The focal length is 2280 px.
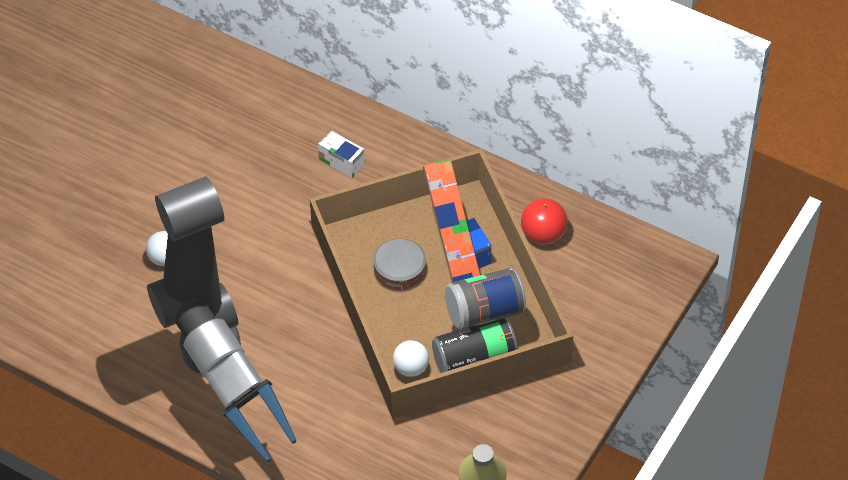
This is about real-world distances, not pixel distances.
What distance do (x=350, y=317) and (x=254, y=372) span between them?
0.284 metres

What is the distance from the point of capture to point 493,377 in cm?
355.4

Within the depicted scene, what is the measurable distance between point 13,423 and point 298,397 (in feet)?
3.587

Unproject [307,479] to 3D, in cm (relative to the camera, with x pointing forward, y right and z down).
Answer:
(348.0, -17.8, 36.6)

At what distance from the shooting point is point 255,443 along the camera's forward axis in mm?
3393

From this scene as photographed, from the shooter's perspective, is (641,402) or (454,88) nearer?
(454,88)

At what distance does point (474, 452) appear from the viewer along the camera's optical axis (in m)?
3.301

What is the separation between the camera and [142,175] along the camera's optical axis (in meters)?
3.839

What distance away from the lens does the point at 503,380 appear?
140.61 inches

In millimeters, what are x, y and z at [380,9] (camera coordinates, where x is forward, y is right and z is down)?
(3794, -72, -384)

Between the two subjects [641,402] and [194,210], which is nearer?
[194,210]

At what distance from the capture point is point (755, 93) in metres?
3.443

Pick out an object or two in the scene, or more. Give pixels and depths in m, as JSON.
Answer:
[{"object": "can", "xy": [485, 298], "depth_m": 3.527}]

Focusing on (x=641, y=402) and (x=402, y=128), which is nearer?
(x=402, y=128)

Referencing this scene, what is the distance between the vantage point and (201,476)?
439.4 centimetres

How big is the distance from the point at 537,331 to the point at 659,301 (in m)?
0.207

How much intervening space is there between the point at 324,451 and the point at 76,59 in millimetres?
925

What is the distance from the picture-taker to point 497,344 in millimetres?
3553
